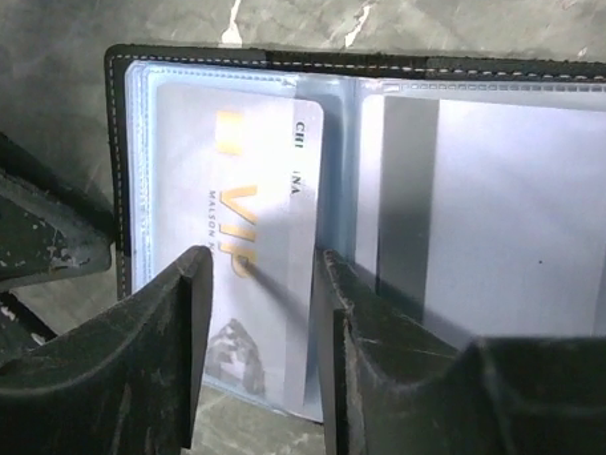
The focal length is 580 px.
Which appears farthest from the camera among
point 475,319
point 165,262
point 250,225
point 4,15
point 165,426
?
point 4,15

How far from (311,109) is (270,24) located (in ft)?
0.100

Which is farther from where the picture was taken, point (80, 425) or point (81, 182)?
point (81, 182)

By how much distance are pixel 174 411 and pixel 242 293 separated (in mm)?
52

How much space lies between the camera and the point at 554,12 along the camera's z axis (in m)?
0.118

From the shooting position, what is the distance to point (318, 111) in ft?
0.449

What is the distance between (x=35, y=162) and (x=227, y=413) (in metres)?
0.102

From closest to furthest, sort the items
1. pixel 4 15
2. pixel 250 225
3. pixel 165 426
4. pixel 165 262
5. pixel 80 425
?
pixel 80 425, pixel 165 426, pixel 250 225, pixel 165 262, pixel 4 15

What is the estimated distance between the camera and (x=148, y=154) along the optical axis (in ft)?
0.559

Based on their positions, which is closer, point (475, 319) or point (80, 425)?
point (80, 425)

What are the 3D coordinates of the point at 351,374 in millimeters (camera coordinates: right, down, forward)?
(7, 22, 87)

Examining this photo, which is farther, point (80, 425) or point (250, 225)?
point (250, 225)

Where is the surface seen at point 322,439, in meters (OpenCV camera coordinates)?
(0.005, 0.063, 0.176)

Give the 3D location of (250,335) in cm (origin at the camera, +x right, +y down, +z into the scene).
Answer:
(-1.5, 3.0, 16.5)

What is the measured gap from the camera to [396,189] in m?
0.134

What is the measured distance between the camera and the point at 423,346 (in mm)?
83

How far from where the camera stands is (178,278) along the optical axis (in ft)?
0.392

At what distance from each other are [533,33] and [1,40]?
7.25 inches

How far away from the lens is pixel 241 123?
149 mm

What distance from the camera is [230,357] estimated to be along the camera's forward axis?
17.2 centimetres

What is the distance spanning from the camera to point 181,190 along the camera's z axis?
0.544ft

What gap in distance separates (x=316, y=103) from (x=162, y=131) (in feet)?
0.172

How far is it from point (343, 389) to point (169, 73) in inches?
4.17
